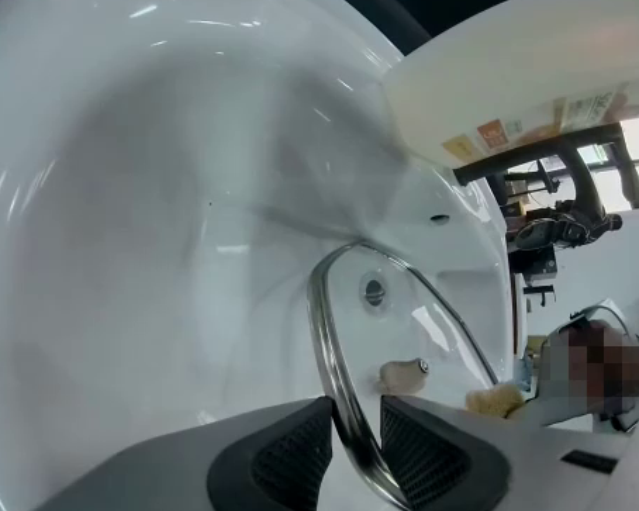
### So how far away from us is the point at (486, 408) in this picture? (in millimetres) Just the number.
135

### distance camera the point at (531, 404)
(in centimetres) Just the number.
10.4

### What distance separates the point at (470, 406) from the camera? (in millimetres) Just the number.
151

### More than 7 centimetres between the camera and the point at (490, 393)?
yes

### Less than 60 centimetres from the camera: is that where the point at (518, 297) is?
no

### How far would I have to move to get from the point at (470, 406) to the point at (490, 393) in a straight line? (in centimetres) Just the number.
2.6

